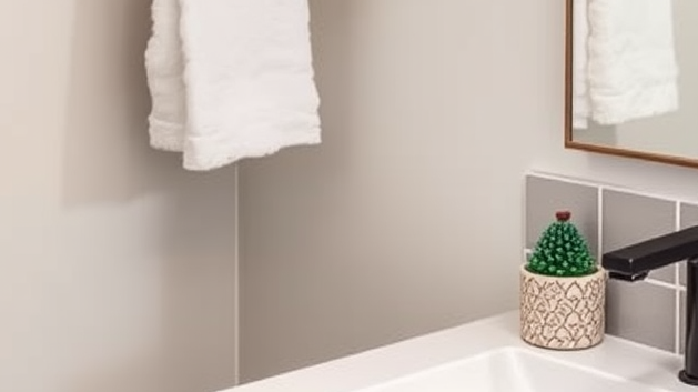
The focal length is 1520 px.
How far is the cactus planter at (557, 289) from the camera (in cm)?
172.8
